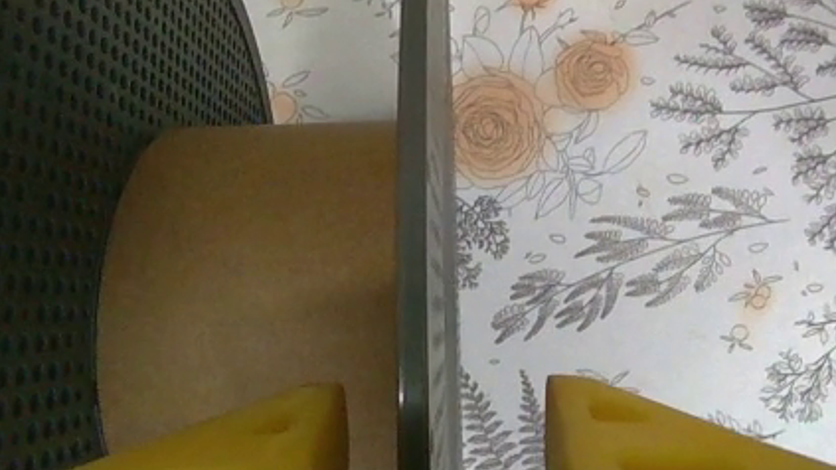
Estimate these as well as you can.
Is a 4cm forward movement of the gripper going to overshoot the perforated black spool at x=87, y=30 with the fingertips? Return a boolean. false
If the gripper has to avoid the perforated black spool at x=87, y=30, which way should it move vertically in the image, up or down? down
Is the perforated black spool at x=87, y=30 to the left of the fingers? Return a boolean. true
